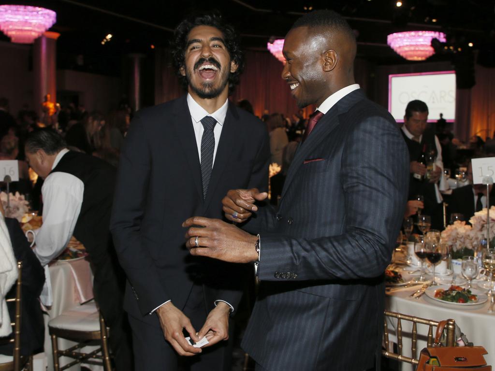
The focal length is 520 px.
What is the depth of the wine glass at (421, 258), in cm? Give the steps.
Edges: (419, 241), (422, 281)
Actual size: about 20.7 cm
Apparent size = sqrt((422 - 419)^2 + (281 - 241)^2) = 40 px
Depth = focal length * actual size / apparent size = 520 * 20.7 / 40 = 269.1 cm
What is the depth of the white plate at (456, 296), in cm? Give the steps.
Edges: (424, 292), (487, 298)
Actual size: about 30.2 cm
Apparent size = sqrt((487 - 424)^2 + (298 - 292)^2) = 63 px
Depth = focal length * actual size / apparent size = 520 * 30.2 / 63 = 249.3 cm
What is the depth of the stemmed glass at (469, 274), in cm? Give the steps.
Edges: (470, 256), (470, 289)
Actual size: about 16.0 cm
Apparent size = 289 - 256 = 33 px
Depth = focal length * actual size / apparent size = 520 * 16.0 / 33 = 252.1 cm
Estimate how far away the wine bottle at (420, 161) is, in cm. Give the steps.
Edges: (421, 145), (419, 179)
Actual size: about 31.8 cm
Apparent size = sqrt((421 - 419)^2 + (179 - 145)^2) = 34 px
Depth = focal length * actual size / apparent size = 520 * 31.8 / 34 = 486.4 cm
